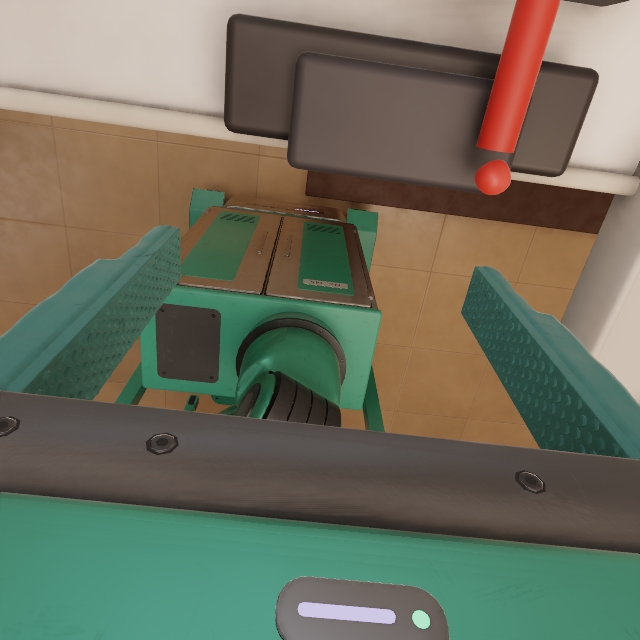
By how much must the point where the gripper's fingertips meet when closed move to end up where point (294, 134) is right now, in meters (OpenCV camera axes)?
(-0.025, -0.136, 0.187)

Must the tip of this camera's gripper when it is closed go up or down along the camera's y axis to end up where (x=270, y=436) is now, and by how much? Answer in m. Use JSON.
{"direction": "down", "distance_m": 0.041}

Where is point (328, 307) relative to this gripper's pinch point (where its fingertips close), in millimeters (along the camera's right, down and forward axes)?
(11, 1, 549)

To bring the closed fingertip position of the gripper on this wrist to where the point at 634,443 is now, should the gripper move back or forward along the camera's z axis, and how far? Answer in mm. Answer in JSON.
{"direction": "back", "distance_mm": 103}

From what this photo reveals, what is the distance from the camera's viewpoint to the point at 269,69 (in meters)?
0.388

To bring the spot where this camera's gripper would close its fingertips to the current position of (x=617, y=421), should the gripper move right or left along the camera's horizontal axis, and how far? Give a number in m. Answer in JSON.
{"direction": "right", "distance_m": 0.068}

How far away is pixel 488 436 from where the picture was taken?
1.900 metres

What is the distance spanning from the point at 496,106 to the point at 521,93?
0.019m

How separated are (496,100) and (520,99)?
0.056 feet

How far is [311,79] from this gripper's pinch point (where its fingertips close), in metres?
0.240

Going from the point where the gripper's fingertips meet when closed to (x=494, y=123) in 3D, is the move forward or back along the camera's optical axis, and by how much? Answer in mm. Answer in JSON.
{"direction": "forward", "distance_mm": 153}

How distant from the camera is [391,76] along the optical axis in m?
0.373

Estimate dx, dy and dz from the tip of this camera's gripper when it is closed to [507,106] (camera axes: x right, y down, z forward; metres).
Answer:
(0.140, -0.141, 0.145)

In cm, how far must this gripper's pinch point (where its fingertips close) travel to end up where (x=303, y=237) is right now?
87.0

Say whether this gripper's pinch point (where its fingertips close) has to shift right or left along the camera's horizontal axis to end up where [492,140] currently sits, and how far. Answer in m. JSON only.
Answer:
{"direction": "right", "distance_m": 0.133}

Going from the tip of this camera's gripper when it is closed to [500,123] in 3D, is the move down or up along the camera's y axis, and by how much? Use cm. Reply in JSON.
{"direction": "up", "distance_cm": 13.1}

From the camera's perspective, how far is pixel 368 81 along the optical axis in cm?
37.4

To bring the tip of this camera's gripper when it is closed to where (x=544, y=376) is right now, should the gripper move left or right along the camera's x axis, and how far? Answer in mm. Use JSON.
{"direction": "right", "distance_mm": 64}

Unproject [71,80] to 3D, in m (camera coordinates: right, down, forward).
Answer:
(-0.239, -0.230, 0.444)

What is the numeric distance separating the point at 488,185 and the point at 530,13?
0.117 meters
